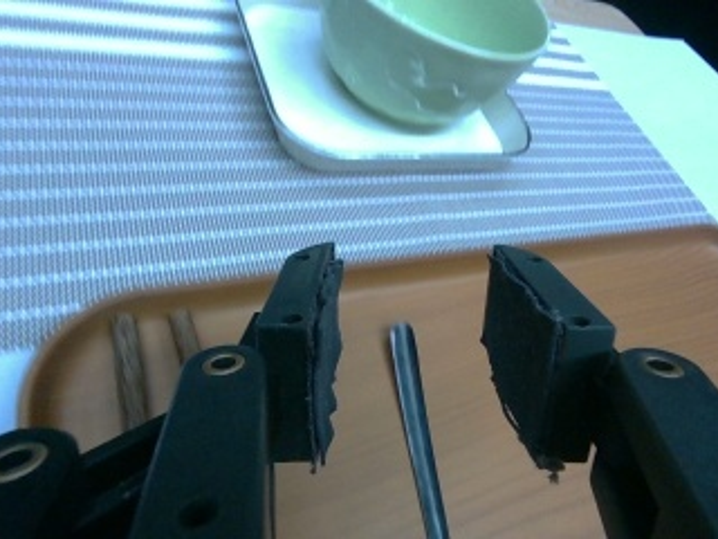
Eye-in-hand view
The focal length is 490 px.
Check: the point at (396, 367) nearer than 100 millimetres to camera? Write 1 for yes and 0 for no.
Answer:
0
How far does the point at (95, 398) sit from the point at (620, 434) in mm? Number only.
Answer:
140
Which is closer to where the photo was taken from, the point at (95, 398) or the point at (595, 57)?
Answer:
point at (95, 398)
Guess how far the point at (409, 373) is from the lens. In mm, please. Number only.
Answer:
182
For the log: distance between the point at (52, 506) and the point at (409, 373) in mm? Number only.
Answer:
141
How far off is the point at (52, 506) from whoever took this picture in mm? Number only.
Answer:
52
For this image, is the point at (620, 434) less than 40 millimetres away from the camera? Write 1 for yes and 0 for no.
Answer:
0
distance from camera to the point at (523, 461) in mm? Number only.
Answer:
179
